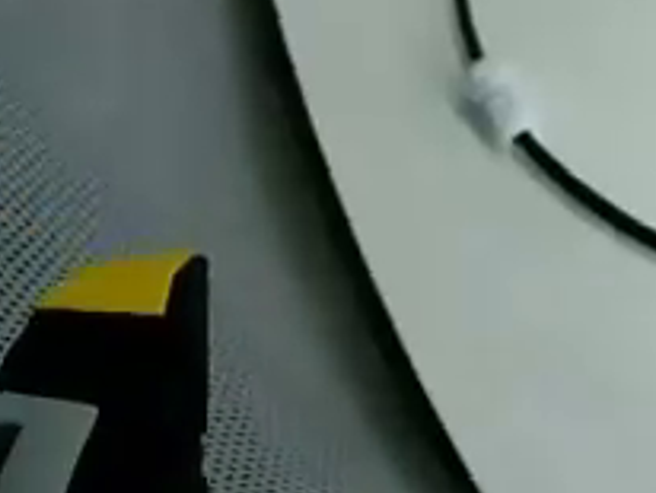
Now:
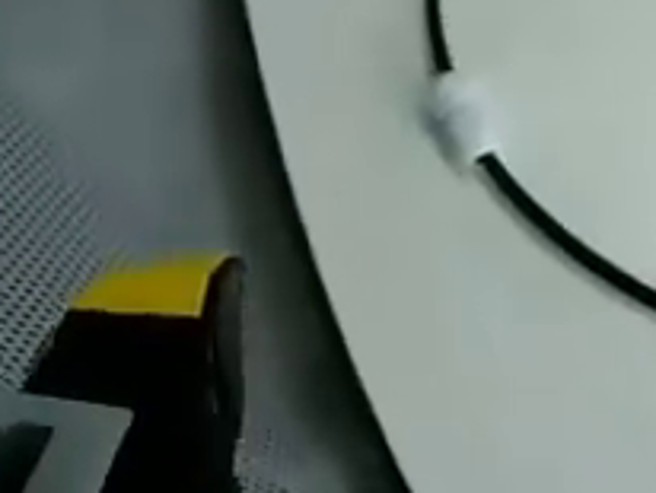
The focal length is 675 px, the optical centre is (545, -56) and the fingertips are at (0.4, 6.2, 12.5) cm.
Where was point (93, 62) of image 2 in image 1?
[128, 61]
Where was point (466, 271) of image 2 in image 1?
[506, 243]
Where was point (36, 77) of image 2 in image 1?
[74, 76]
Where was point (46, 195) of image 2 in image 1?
[86, 181]
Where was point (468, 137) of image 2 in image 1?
[504, 118]
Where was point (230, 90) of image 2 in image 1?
[262, 81]
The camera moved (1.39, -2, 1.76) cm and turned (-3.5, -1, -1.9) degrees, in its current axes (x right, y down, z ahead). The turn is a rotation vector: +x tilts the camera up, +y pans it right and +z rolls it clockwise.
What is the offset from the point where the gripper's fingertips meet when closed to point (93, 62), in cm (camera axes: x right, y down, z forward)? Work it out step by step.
Match in image 1: (128, 61)
Lens distortion: too large to triangulate
Depth by eye ≈ 21.9 cm
Right of the camera ≈ -17.7 cm
Down from the camera ≈ 4.6 cm
Offset = (right, down, depth) − fingertips = (-17.7, 4.6, 21.9) − (0.4, 6.2, 12.5) = (-18.1, -1.6, 9.4) cm
Between the fingers? no
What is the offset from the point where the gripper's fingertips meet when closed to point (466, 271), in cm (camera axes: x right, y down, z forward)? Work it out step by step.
Match in image 1: (506, 243)
Lens distortion: too large to triangulate
Depth by eye ≈ 20.6 cm
Right of the camera ≈ -2.7 cm
Down from the camera ≈ 11.0 cm
Offset = (right, down, depth) − fingertips = (-2.7, 11.0, 20.6) − (0.4, 6.2, 12.5) = (-3.1, 4.8, 8.1) cm
Between the fingers? no
